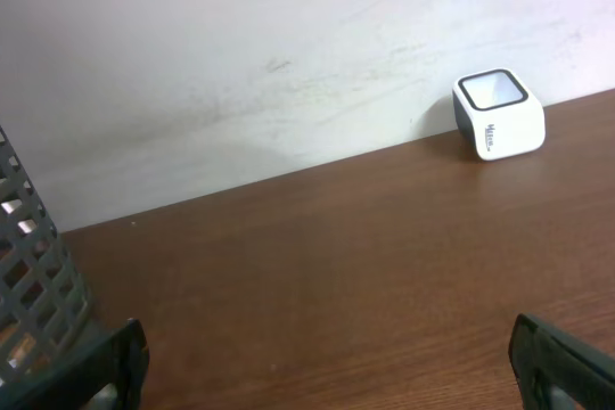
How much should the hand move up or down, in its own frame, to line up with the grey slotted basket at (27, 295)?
Down: 5.4 inches.
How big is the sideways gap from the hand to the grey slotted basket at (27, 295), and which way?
Left: 10.4 inches.
